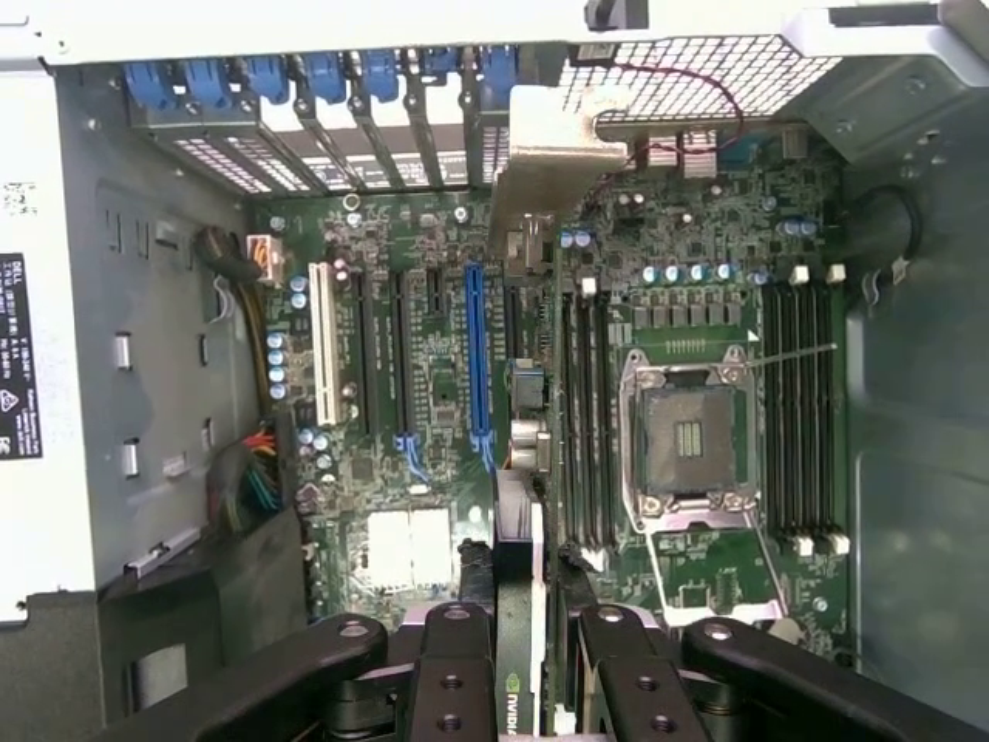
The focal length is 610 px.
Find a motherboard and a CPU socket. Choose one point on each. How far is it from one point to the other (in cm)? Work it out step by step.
Motherboard: at (651, 364), depth ≈ 33.7 cm
CPU socket: at (685, 413), depth ≈ 33.7 cm
Gap in the image plane ≈ 3.3 cm
Depth gap = 33.7 - 33.7 = 0.0 cm
Total distance = √(gap in the image plane² + depth gap²) = √(3.3² + 0.0²) = 3.3 cm
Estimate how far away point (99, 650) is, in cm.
19.1
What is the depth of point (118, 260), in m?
0.214
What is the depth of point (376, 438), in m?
0.336
